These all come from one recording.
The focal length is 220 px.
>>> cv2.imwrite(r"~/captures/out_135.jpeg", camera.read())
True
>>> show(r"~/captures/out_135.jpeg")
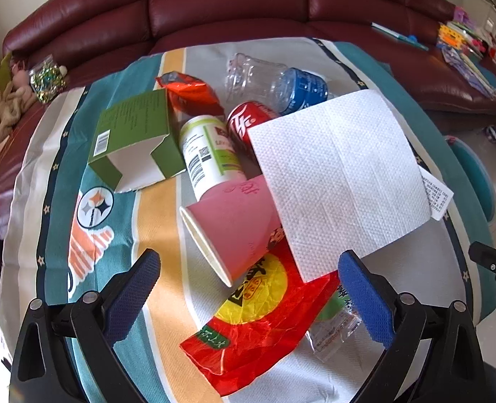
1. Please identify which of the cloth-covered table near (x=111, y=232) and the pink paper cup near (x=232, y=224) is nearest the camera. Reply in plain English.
Between the cloth-covered table near (x=111, y=232) and the pink paper cup near (x=232, y=224), the one closer to the camera is the pink paper cup.
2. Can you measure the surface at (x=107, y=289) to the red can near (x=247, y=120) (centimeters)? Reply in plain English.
The real-world distance between the surface at (x=107, y=289) and the red can near (x=247, y=120) is approximately 18.8 centimeters.
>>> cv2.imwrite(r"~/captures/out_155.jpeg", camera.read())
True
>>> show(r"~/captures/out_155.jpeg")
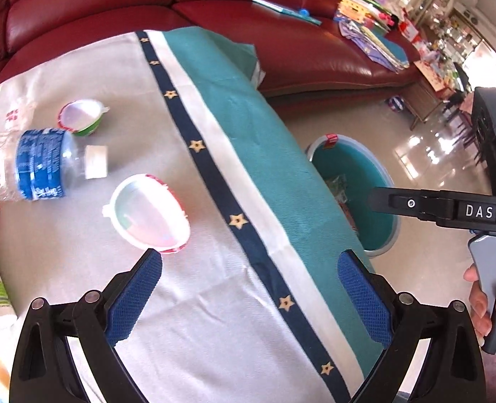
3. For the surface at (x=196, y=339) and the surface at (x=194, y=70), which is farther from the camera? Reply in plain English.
Looking at the surface at (x=196, y=339) and the surface at (x=194, y=70), the one further back is the surface at (x=194, y=70).
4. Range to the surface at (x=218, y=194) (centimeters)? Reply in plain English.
The surface at (x=218, y=194) sits 20.6 centimeters from the camera.
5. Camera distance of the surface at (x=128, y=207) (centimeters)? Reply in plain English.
The surface at (x=128, y=207) appears at a camera distance of 16.7 centimeters.
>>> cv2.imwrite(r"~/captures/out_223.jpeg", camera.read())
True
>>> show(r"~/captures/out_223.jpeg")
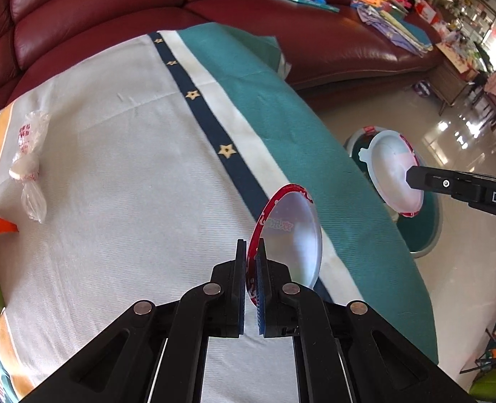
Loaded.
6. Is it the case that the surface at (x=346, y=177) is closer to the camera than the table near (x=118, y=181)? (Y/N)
N
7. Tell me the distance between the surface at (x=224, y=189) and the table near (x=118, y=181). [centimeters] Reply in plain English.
The estimated distance from the table near (x=118, y=181) to the surface at (x=224, y=189) is 10.0 centimeters.
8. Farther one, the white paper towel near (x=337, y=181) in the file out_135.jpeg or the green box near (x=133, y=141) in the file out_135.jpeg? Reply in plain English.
Between the white paper towel near (x=337, y=181) in the file out_135.jpeg and the green box near (x=133, y=141) in the file out_135.jpeg, the more distant from the lens is the green box.
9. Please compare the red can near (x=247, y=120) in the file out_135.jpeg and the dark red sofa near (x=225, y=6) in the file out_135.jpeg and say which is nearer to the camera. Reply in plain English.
In the depth comparison of the red can near (x=247, y=120) in the file out_135.jpeg and the dark red sofa near (x=225, y=6) in the file out_135.jpeg, the closer one is the red can.
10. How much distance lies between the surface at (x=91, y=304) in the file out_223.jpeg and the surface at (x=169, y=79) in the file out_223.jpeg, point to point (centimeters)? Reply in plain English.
The surface at (x=91, y=304) in the file out_223.jpeg and the surface at (x=169, y=79) in the file out_223.jpeg sit about 26.1 centimeters from each other.
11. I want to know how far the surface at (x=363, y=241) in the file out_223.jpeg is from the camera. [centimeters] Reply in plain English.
The surface at (x=363, y=241) in the file out_223.jpeg is at a depth of 18.2 centimeters.
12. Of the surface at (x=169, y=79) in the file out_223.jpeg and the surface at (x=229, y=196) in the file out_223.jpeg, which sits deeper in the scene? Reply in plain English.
Between the surface at (x=169, y=79) in the file out_223.jpeg and the surface at (x=229, y=196) in the file out_223.jpeg, the one lying at greater depth is the surface at (x=169, y=79) in the file out_223.jpeg.
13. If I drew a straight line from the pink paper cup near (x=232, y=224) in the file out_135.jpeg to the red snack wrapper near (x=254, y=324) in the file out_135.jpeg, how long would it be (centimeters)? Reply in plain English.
The pink paper cup near (x=232, y=224) in the file out_135.jpeg and the red snack wrapper near (x=254, y=324) in the file out_135.jpeg sit about 7.1 centimeters from each other.
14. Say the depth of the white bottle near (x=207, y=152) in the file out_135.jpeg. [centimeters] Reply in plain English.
As far as I can tell, the white bottle near (x=207, y=152) in the file out_135.jpeg is 19.2 centimeters from the camera.
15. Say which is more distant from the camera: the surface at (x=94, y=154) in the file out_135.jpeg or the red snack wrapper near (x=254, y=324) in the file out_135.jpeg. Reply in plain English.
Comparing the surface at (x=94, y=154) in the file out_135.jpeg with the red snack wrapper near (x=254, y=324) in the file out_135.jpeg, the object at greater depth is the surface at (x=94, y=154) in the file out_135.jpeg.
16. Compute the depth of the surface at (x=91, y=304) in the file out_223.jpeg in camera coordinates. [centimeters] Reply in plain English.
Measured from the camera, the surface at (x=91, y=304) in the file out_223.jpeg is 13.2 centimeters away.
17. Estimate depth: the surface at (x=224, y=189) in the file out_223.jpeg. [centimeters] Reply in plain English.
In camera coordinates, the surface at (x=224, y=189) in the file out_223.jpeg has a depth of 18.6 centimeters.
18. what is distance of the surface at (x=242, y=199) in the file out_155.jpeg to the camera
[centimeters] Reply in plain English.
The z-distance from the camera to the surface at (x=242, y=199) in the file out_155.jpeg is 21.1 centimeters.
